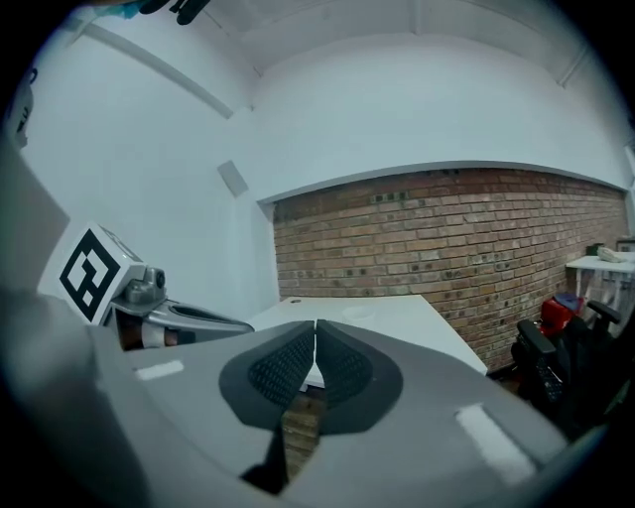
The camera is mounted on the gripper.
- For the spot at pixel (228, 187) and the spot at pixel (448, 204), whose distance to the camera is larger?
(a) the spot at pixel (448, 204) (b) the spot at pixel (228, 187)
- b
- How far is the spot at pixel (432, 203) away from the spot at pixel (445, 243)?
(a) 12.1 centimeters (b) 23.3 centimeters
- b
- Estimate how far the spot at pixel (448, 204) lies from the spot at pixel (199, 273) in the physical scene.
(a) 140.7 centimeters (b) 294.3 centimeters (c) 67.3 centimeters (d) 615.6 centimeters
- a
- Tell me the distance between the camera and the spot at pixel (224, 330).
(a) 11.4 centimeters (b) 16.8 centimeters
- a
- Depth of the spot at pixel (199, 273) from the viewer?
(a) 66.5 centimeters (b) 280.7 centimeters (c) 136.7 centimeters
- a
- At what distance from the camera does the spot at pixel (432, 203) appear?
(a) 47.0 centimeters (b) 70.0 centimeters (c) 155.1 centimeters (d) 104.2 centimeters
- b
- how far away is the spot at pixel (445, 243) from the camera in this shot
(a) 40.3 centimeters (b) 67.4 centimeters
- b
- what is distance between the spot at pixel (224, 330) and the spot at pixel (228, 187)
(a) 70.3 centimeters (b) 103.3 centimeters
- b
